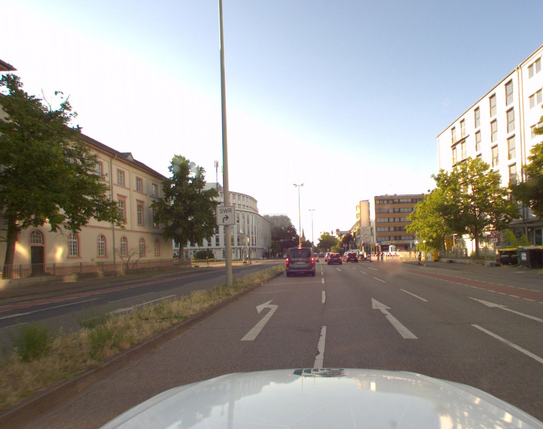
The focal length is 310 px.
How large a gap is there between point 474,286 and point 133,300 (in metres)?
13.5

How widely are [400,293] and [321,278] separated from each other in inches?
295

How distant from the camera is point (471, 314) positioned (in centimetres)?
646

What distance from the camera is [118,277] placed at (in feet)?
93.9

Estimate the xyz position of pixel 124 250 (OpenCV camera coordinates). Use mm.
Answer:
(-16393, 4238, 38074)

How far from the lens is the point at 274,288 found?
44.0 ft

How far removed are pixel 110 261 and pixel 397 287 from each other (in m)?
31.9

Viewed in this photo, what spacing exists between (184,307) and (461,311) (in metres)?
6.96

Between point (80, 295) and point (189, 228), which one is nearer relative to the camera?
point (80, 295)

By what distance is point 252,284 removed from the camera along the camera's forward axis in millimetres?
14002

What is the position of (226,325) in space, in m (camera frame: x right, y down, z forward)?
(-0.95, 2.42, 6.81)

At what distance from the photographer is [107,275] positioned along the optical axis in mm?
28017

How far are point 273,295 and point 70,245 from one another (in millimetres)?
26848

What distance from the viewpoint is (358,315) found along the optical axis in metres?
7.08

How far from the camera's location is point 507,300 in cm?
819

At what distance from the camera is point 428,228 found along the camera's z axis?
135 ft

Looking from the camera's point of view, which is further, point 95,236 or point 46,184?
point 95,236

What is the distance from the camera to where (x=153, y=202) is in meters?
41.8

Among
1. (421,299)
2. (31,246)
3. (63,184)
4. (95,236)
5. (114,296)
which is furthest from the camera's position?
(95,236)

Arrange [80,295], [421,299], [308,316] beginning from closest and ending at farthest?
1. [308,316]
2. [421,299]
3. [80,295]

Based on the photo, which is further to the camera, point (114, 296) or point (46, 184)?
point (46, 184)

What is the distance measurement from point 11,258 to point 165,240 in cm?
2100

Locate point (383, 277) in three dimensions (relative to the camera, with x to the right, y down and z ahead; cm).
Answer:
(666, 366, 1723)
